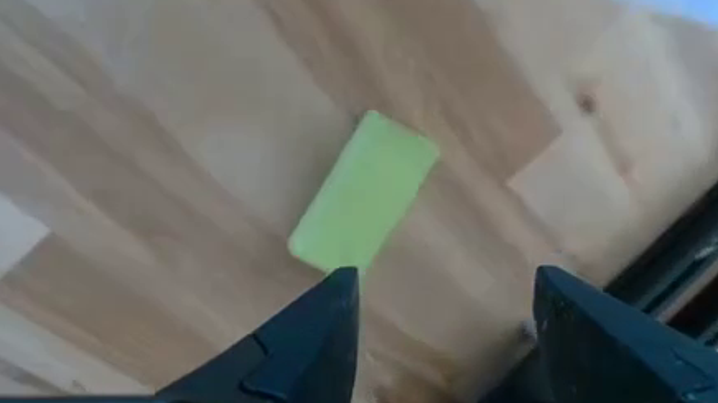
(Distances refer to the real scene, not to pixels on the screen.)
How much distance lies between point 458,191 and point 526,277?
2.40 inches

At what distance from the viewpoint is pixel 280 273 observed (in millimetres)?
223

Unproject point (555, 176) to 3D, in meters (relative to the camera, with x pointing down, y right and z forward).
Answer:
(-0.011, 0.091, 0.239)

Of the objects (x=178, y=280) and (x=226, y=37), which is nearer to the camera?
(x=226, y=37)

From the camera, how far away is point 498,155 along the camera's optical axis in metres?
0.230

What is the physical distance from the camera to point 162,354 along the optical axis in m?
0.222

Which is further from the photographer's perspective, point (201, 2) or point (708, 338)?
point (708, 338)

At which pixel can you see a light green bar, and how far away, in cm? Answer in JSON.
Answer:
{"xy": [364, 194], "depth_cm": 20.0}

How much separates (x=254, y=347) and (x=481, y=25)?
17.4 cm

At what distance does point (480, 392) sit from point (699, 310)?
0.131 m

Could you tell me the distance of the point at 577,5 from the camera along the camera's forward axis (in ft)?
0.704

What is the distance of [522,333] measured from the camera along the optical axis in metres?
0.266

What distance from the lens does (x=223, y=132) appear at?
0.198 metres

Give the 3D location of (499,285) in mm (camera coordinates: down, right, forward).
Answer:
(40, 68, 253)

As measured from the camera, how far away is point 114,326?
0.699 ft

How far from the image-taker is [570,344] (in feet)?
0.279

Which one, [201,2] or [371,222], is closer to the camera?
[201,2]

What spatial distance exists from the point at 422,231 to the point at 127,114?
0.124m
